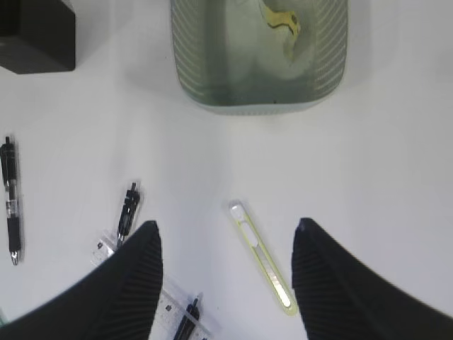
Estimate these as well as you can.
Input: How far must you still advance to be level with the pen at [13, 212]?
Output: 9.4 inches
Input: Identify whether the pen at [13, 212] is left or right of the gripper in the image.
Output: left
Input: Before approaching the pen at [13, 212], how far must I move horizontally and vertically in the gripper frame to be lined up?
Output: 9.2 inches left, 5.7 inches down
